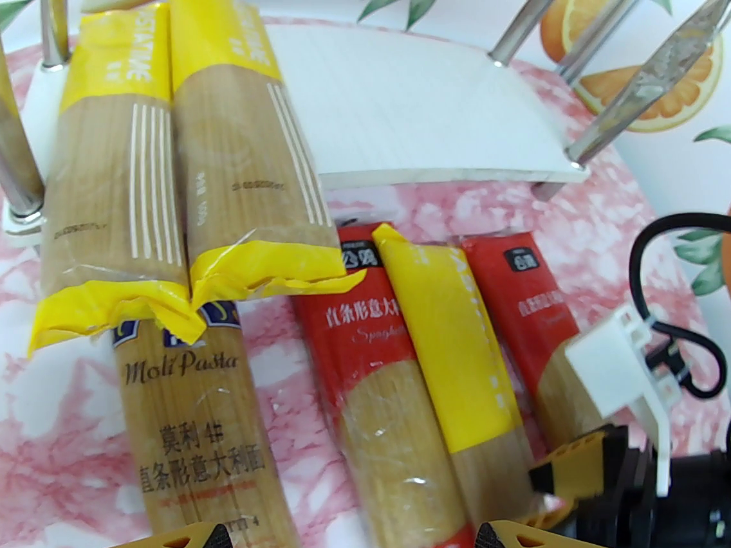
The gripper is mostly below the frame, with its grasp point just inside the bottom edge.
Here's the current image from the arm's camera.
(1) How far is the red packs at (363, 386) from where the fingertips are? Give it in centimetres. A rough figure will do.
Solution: Roughly 16 cm
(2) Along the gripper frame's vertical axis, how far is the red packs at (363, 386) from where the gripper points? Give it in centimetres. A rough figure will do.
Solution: Down by 6 cm
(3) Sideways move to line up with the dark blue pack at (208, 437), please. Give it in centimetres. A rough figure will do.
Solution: Left by 6 cm
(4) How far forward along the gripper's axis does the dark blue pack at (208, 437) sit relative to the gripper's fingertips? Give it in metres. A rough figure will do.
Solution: Roughly 0.11 m
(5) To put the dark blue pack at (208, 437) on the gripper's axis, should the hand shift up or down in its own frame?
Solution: Down
